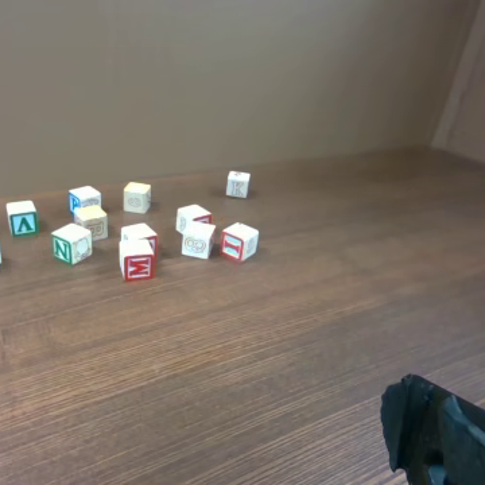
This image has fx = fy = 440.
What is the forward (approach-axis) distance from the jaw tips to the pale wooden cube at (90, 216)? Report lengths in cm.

about 38.5 cm

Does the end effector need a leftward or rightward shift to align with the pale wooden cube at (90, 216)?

left

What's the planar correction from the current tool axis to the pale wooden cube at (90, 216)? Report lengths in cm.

left 10.6 cm and down 11.7 cm

